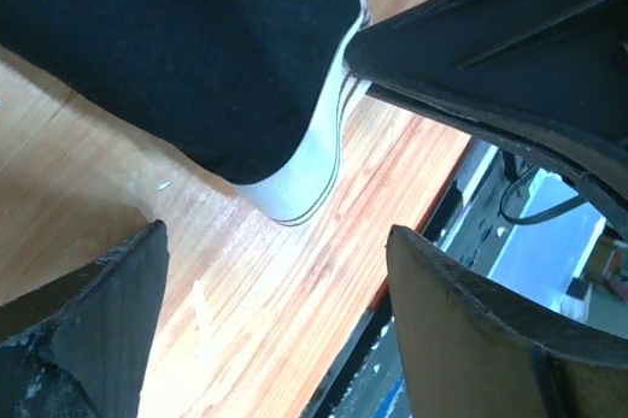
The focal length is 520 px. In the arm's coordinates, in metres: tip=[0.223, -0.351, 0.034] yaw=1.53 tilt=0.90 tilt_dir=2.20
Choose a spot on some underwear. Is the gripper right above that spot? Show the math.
Underwear: pixel (123, 0)
Going straight down, the gripper lands at: (215, 204)
Gap right in the image ~ -0.034 m
Gap up in the image ~ 0.065 m
Image right, in the arm's axes = (cos(yaw), sin(yaw)) = (cos(1.53), sin(1.53)) = (0.041, 0.999)
Image up, in the arm's axes = (-sin(yaw), cos(yaw)) = (-0.999, 0.041)
Move = gap right * image right + gap up * image up = -0.034 * (0.041, 0.999) + 0.065 * (-0.999, 0.041) = (-0.066, -0.031) m
New position = tip + move = (0.223, -0.351) + (-0.066, -0.031) = (0.157, -0.382) m
Distance to move = sqrt((-0.066)**2 + (-0.031)**2) = 0.073 m
Lined up (within 0.02 m)? 0.073 >= 0.02, so no
